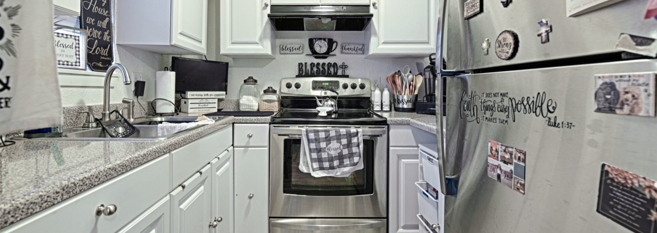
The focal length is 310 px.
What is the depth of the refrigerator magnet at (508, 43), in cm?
68.7
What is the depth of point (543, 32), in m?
0.59
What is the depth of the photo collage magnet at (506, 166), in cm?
68.4
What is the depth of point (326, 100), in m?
2.23
